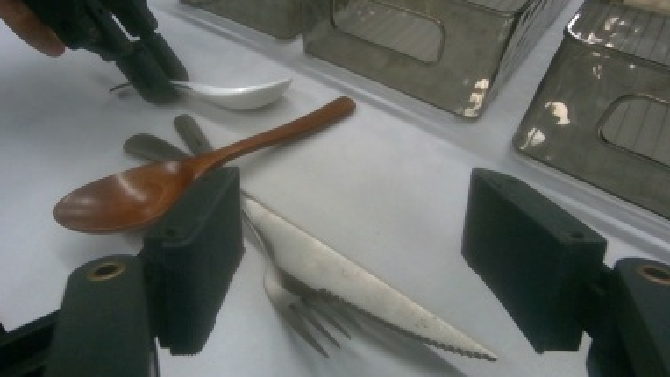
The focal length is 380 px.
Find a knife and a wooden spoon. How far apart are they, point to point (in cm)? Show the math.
Knife: pixel (307, 258), depth ≈ 17.5 cm
Wooden spoon: pixel (121, 202), depth ≈ 17.8 cm
Gap across the image ≈ 9.1 cm
Depth gap = 17.8 - 17.5 = 0.3 cm
Total distance = √(gap across the image² + depth gap²) = √(9.1² + 0.3²) = 9.1 cm
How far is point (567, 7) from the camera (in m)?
0.36
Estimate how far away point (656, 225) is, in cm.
19.8
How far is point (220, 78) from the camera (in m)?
0.29
